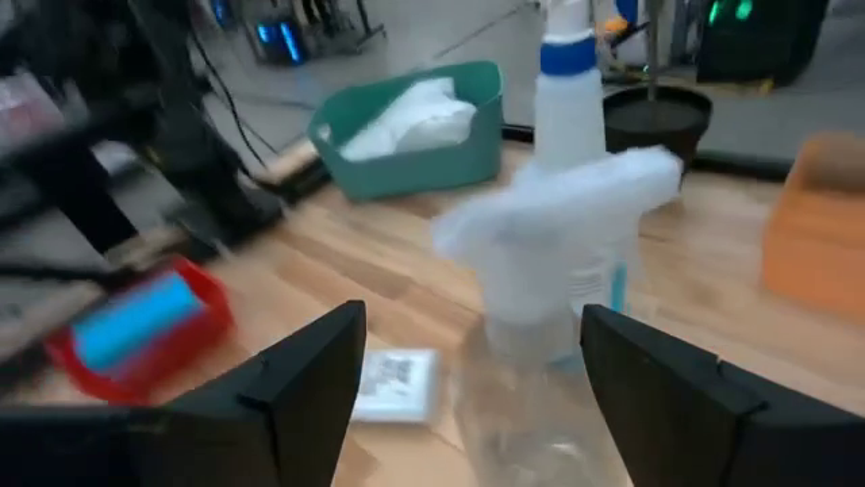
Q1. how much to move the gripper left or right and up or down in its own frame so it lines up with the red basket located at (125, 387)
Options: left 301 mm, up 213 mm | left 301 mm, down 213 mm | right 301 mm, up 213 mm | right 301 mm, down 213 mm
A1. left 301 mm, down 213 mm

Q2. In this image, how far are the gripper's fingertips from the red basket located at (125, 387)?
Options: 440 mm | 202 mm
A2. 440 mm

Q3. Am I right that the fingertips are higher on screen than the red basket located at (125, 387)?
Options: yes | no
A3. yes

